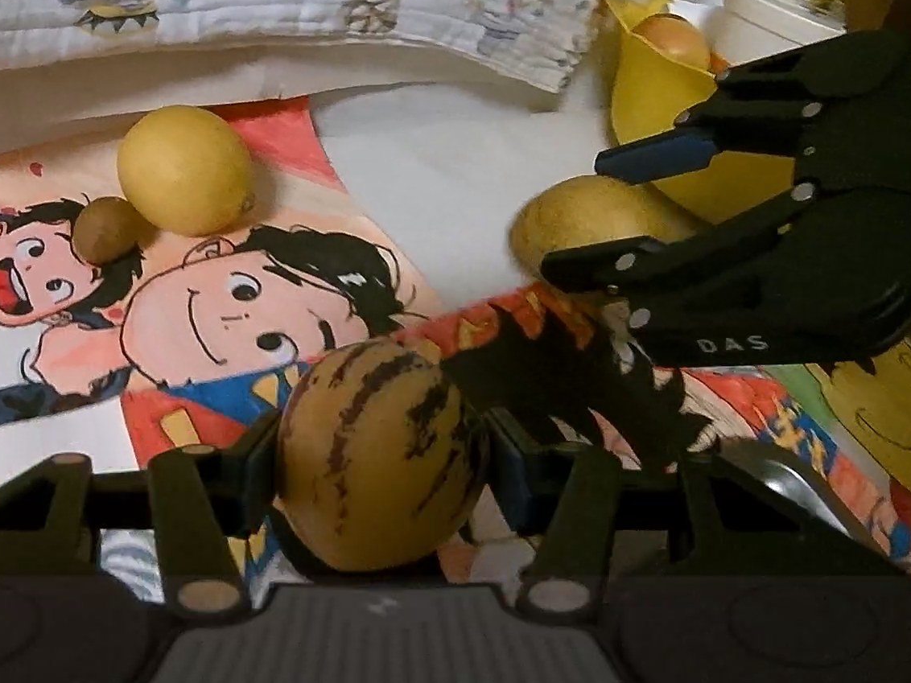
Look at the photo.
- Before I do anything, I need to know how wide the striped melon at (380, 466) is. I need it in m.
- Probably around 0.049 meters.
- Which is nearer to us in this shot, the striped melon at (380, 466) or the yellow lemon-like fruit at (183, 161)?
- It's the striped melon.
